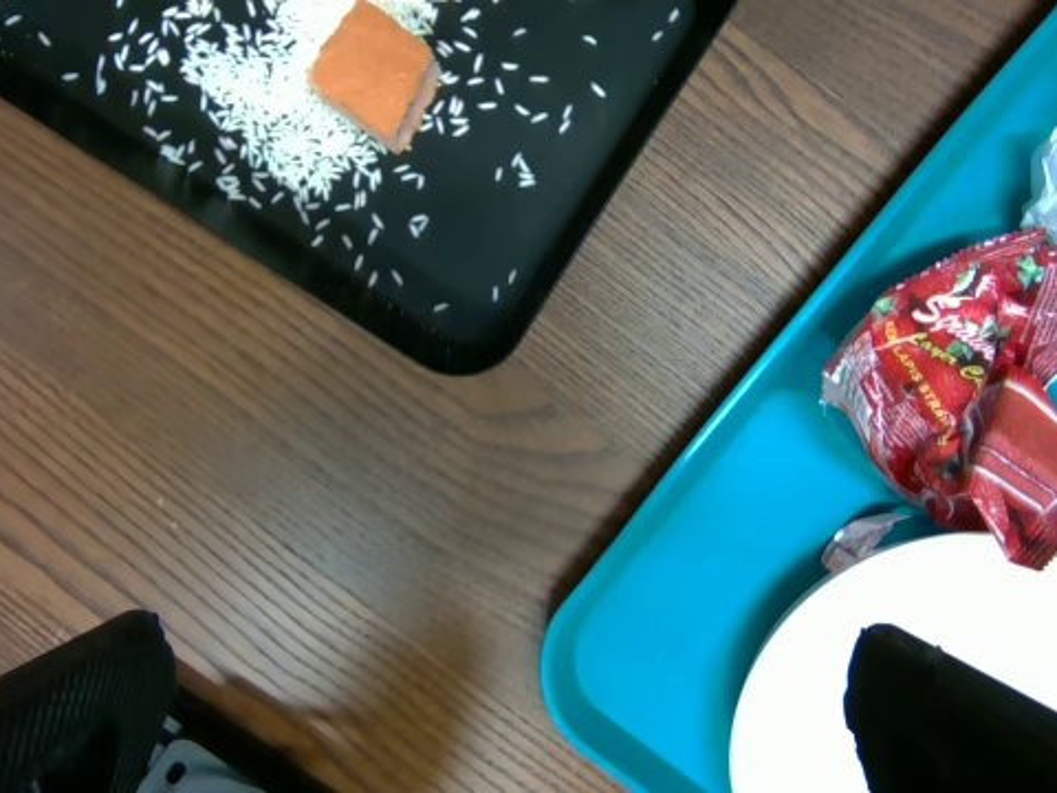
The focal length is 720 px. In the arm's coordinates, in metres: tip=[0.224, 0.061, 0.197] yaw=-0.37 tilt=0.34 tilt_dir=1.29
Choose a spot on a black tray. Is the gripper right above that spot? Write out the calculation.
Black tray: pixel (452, 300)
Spot straight below the gripper: (525, 423)
Error right in the picture ~ -0.030 m
Error up in the picture ~ 0.050 m
Picture right, in the arm's axes = (cos(yaw), sin(yaw)) = (cos(-0.37), sin(-0.37)) = (0.932, -0.362)
Picture up, in the arm's axes = (-sin(yaw), cos(yaw)) = (0.362, 0.932)
Move = error right * picture right + error up * picture up = -0.030 * (0.932, -0.362) + 0.050 * (0.362, 0.932) = (-0.010, 0.057) m
Target = tip + move = (0.224, 0.061) + (-0.010, 0.057) = (0.214, 0.118) m
Distance to move = sqrt((-0.010)**2 + 0.057**2) = 0.058 m
Lined up (within 0.02 m)? 0.058 >= 0.02, so no
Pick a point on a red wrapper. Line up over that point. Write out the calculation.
Red wrapper: pixel (945, 364)
Spot straight below the gripper: (525, 423)
Error right in the picture ~ 0.157 m
Error up in the picture ~ 0.028 m
Picture right, in the arm's axes = (cos(yaw), sin(yaw)) = (cos(-0.37), sin(-0.37)) = (0.932, -0.362)
Picture up, in the arm's axes = (-sin(yaw), cos(yaw)) = (0.362, 0.932)
Move = error right * picture right + error up * picture up = 0.157 * (0.932, -0.362) + 0.028 * (0.362, 0.932) = (0.156, -0.031) m
Target = tip + move = (0.224, 0.061) + (0.156, -0.031) = (0.380, 0.030) m
Distance to move = sqrt(0.156**2 + (-0.031)**2) = 0.159 m
Lined up to begin with (within 0.02 m)? 0.159 >= 0.02, so no
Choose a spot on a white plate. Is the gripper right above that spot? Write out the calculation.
White plate: pixel (1053, 628)
Spot straight below the gripper: (525, 423)
Error right in the picture ~ 0.217 m
Error up in the picture ~ -0.081 m
Picture right, in the arm's axes = (cos(yaw), sin(yaw)) = (cos(-0.37), sin(-0.37)) = (0.932, -0.362)
Picture up, in the arm's axes = (-sin(yaw), cos(yaw)) = (0.362, 0.932)
Move = error right * picture right + error up * picture up = 0.217 * (0.932, -0.362) + (-0.081) * (0.362, 0.932) = (0.173, -0.154) m
Target = tip + move = (0.224, 0.061) + (0.173, -0.154) = (0.397, -0.093) m
Distance to move = sqrt(0.173**2 + (-0.154)**2) = 0.232 m
Lined up (within 0.02 m)? 0.232 >= 0.02, so no
